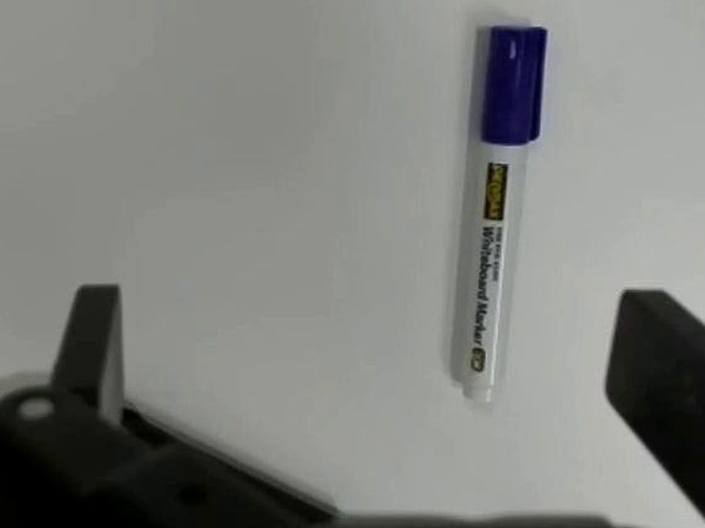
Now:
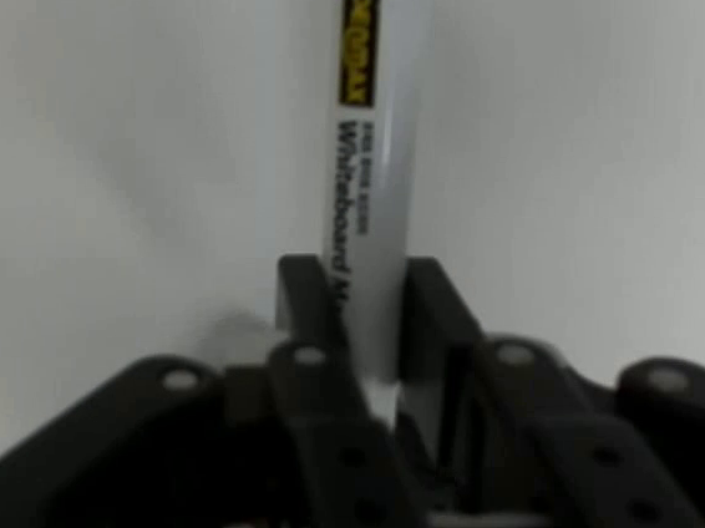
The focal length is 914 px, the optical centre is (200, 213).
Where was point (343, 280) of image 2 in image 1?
on the gripper
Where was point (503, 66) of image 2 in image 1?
[281, 234]
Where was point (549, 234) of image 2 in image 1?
[310, 343]
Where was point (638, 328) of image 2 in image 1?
[368, 407]
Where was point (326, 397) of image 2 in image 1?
on the gripper
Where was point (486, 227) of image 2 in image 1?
[269, 336]
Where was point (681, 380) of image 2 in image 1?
on the gripper
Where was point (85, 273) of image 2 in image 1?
out of view
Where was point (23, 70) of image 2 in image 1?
out of view
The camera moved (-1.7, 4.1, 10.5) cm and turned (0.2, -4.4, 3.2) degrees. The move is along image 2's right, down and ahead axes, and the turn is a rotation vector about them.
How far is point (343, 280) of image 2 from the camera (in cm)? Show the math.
Same point in image 1: it moves with the camera, so can't triangulate
Estimated depth ≈ 15.5 cm
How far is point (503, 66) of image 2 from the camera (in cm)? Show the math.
Same point in image 1: (281, 234)
Lens distortion: small
Without the rotation = (281, 234) rotated by (-0.2, 4.4, -3.2) degrees = (353, 231)
Shift in y = 231 − 66 = 165 px
Pixels from centre = 231 − 213 = 18 px
Depth = (focal length × move down − pixels from centre × move ahead) / shift = (914 × 4.1 − 18 × 10.5) / 165 = (3747.4 − 189) / 165 = 3558.4 / 165 = 21.6 cm
